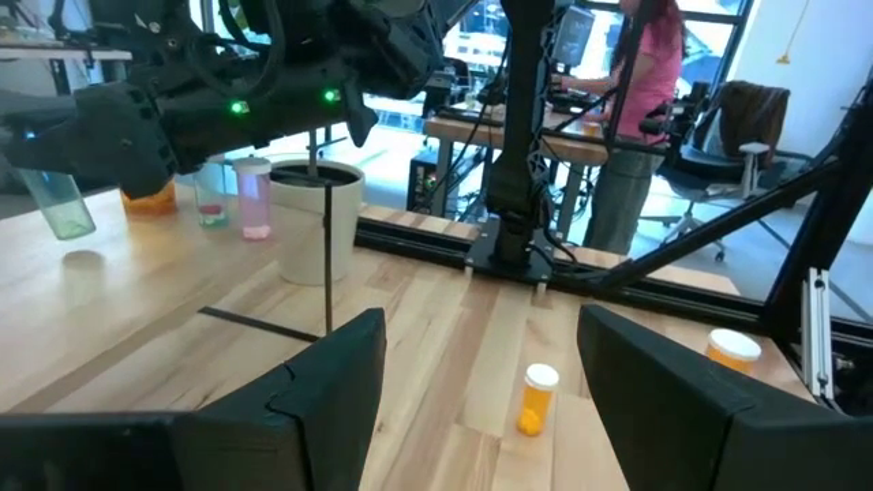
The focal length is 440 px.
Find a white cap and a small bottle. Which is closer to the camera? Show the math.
White cap: pixel (729, 341), depth ≈ 44.3 cm
Small bottle: pixel (253, 168), depth ≈ 33.0 cm
Depths: 33.0 < 44.3
Answer: small bottle
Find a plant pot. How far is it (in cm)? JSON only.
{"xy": [295, 192], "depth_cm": 50.2}
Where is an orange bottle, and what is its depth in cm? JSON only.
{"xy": [156, 209], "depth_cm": 37.0}
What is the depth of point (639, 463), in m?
0.080
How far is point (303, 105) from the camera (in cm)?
29.0
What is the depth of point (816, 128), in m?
3.591
